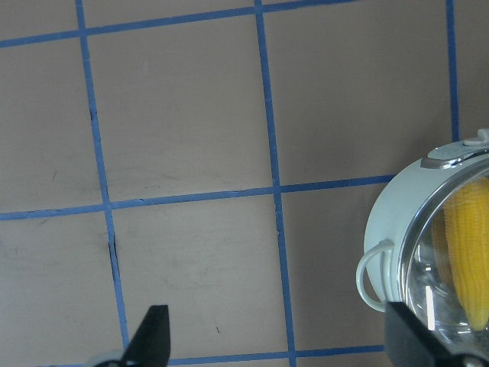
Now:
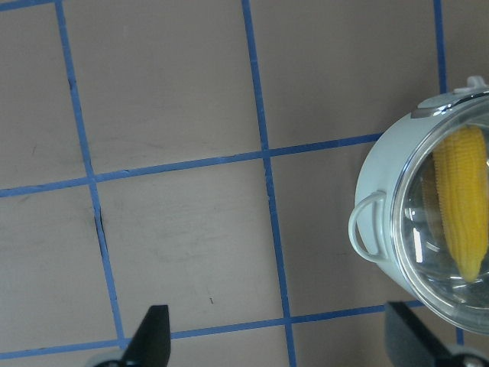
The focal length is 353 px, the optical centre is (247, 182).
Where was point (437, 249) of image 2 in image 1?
[445, 294]
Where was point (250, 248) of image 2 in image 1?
[258, 281]
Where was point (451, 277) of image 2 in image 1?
[458, 323]
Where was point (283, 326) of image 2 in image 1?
[287, 359]
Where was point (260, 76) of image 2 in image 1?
[274, 114]
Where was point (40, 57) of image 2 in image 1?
[64, 88]
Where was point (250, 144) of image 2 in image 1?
[262, 180]
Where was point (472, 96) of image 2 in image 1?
[486, 151]
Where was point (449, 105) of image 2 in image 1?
[459, 160]
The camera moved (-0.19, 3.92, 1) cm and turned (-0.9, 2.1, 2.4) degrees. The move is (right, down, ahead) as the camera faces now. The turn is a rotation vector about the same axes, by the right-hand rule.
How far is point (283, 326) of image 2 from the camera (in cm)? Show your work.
In image 1: (287, 359)
Lens distortion: small
With the camera's turn undone = (287, 359) rotated by (0.9, -2.1, -2.4) degrees = (281, 350)
Disparity in y = 350 - 326 = 24 px
Pixels from centre = 350 - 182 = 168 px
Depth = (focal length * move down - pixels from centre * move ahead) / disparity = (353 * 3.92 - 168 * 1) / 24 = (1383.76 - 168) / 24 = 1215.76 / 24 = 50.7 cm
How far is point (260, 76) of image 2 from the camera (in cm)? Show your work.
In image 1: (274, 114)
Lens distortion: small
With the camera's turn undone = (274, 114) rotated by (0.9, -2.1, -2.4) degrees = (258, 108)
Disparity in y = 108 - 76 = 32 px
Pixels from centre = 108 - 182 = -74 px
Depth = (focal length * move down - pixels from centre * move ahead) / disparity = (353 * 3.92 - (-74) * 1) / 32 = (1383.76 - (-74)) / 32 = 1457.76 / 32 = 45.6 cm
